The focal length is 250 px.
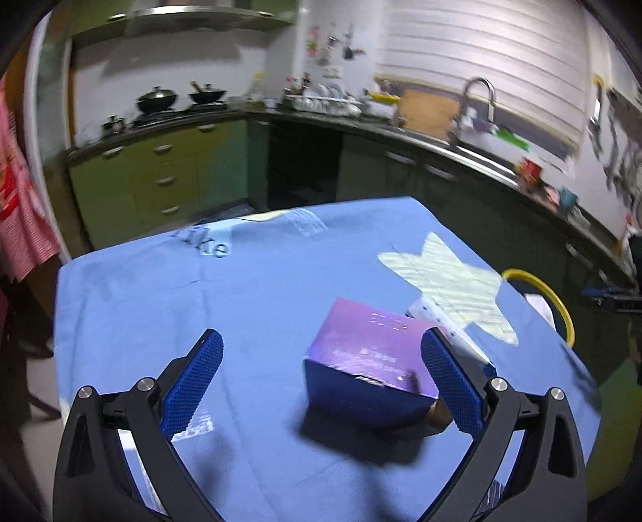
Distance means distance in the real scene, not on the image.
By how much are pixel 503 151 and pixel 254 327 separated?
56.06 inches

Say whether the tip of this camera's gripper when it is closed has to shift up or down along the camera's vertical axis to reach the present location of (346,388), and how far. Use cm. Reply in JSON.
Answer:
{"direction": "down", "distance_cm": 3.6}

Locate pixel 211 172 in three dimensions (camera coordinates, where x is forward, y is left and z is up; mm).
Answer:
(1514, 741, 637)

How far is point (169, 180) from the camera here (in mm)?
1311

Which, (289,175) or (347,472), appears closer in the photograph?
(347,472)

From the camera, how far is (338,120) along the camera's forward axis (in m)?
1.103

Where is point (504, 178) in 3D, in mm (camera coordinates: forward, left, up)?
(675, -679, 316)

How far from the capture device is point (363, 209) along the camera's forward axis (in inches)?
16.04

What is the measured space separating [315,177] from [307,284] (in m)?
1.112

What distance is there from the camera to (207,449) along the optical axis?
0.131 m

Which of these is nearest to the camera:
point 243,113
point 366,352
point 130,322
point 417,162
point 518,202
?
point 366,352

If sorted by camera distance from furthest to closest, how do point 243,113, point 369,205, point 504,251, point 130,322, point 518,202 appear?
point 243,113, point 504,251, point 518,202, point 369,205, point 130,322

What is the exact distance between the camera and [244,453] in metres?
0.134

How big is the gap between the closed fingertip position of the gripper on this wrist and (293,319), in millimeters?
112

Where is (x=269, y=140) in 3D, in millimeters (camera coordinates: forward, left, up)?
(1406, 315, 790)

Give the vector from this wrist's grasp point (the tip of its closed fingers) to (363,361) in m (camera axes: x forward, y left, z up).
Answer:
(-0.006, -0.024, -0.017)

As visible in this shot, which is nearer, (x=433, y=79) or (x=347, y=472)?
(x=347, y=472)

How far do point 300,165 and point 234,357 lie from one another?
128.9 cm

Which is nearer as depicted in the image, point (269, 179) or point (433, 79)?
point (433, 79)

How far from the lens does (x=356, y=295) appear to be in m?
0.273

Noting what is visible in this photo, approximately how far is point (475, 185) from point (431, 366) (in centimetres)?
85.8

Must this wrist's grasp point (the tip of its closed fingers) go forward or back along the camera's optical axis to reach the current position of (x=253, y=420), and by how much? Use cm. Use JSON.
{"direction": "forward", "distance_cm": 2.7}

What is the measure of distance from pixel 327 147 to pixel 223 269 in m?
1.042

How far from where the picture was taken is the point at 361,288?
0.929ft

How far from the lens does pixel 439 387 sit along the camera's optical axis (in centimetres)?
8.6

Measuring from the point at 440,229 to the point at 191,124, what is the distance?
5.030 feet

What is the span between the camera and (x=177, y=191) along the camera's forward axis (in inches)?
55.01
